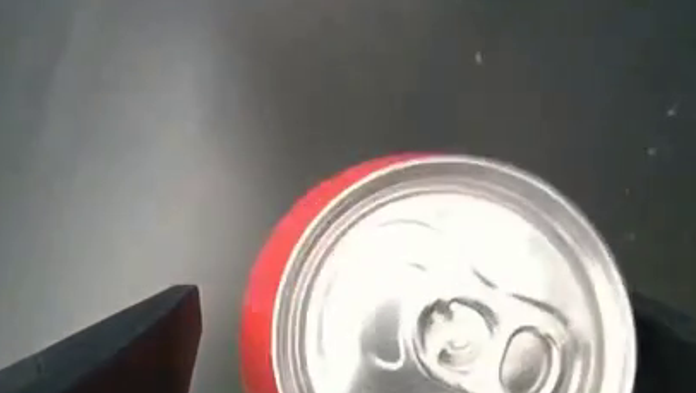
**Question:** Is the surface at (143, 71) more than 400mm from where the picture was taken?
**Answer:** No.

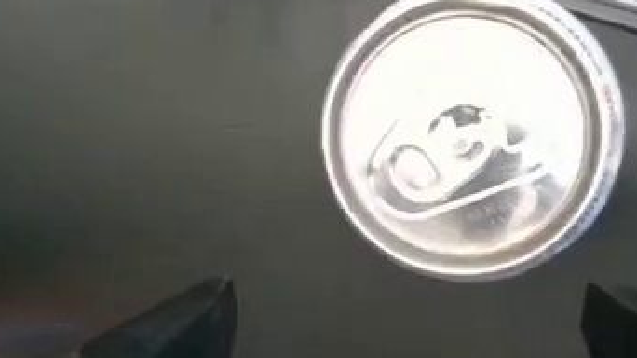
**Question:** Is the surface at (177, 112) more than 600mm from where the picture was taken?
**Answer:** No.

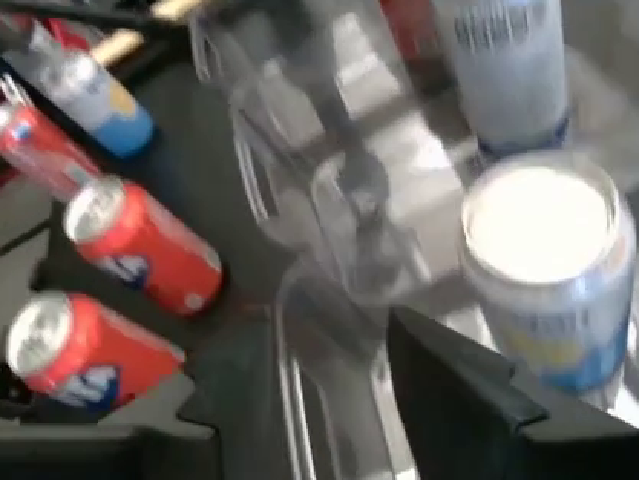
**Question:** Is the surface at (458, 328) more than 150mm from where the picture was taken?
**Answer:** Yes.

